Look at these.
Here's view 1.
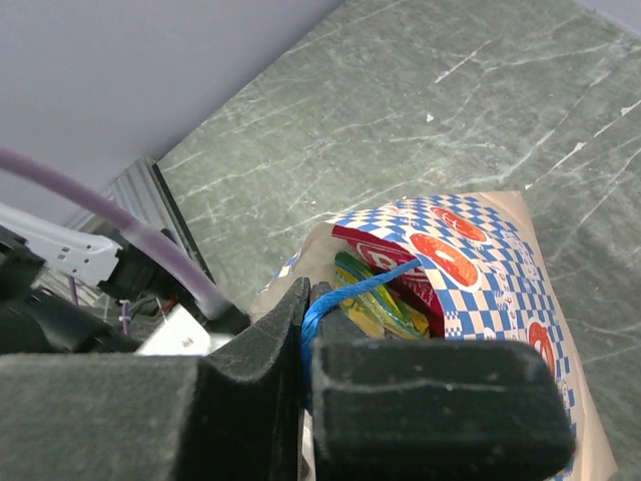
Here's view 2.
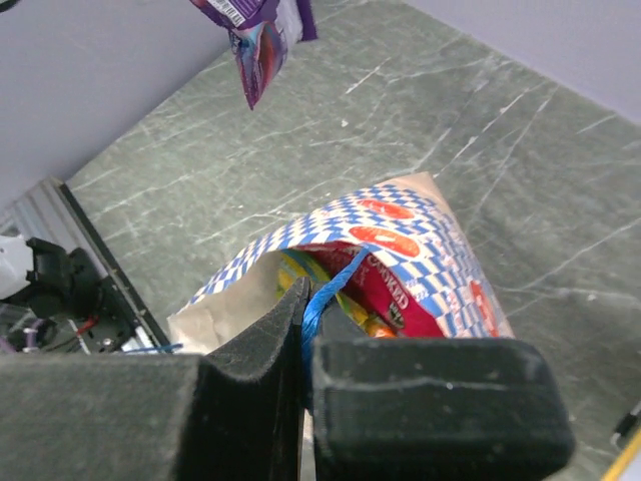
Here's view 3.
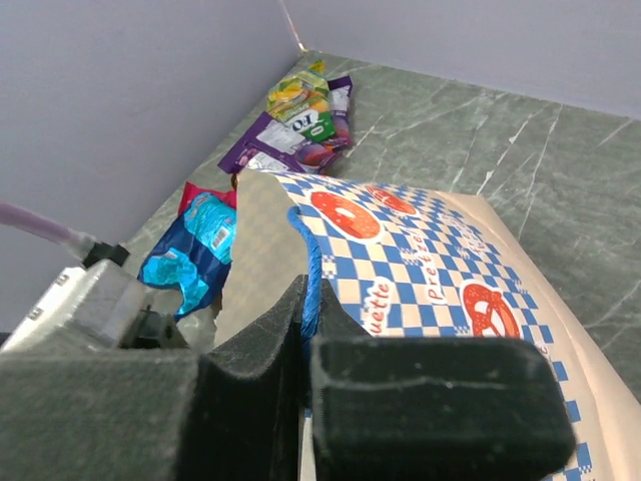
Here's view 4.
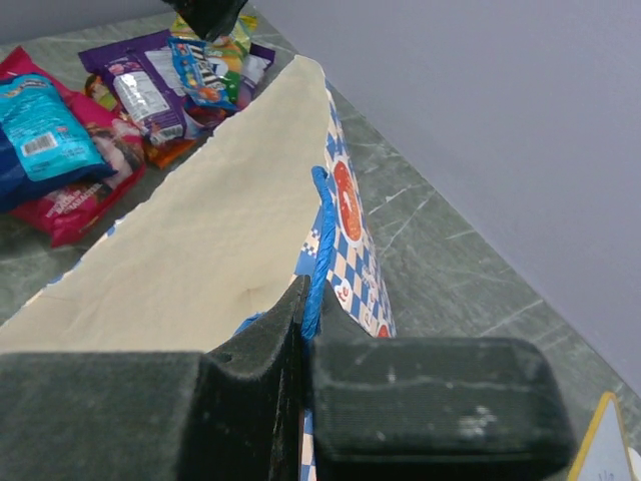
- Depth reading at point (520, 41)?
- About 18.4 in
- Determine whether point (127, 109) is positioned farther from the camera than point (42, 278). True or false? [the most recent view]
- True
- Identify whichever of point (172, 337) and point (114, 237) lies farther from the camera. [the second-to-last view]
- Point (114, 237)
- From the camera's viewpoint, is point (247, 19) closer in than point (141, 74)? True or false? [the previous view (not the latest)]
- False
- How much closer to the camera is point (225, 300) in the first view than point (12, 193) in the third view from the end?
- 21.8 in
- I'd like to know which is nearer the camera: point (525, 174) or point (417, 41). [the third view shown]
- Point (525, 174)
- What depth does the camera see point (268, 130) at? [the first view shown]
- About 28.1 in
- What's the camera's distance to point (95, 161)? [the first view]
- About 30.0 in
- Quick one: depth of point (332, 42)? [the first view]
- About 28.6 in
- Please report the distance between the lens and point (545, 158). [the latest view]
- About 20.3 in
